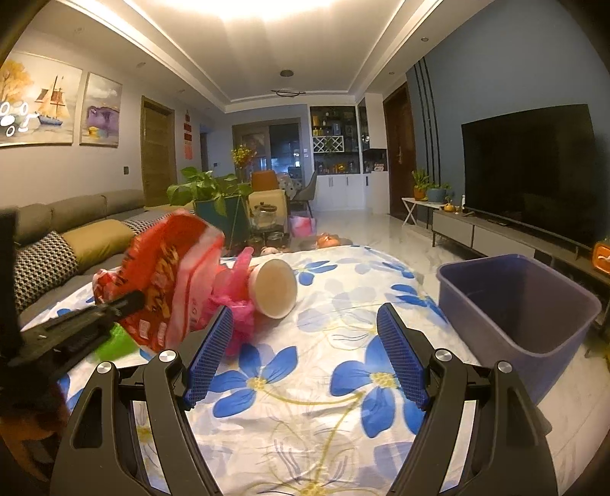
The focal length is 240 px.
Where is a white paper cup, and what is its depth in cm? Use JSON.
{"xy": [272, 281], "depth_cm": 27.4}
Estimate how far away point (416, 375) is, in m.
0.067
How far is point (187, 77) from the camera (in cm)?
237.2
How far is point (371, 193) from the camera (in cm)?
440.6
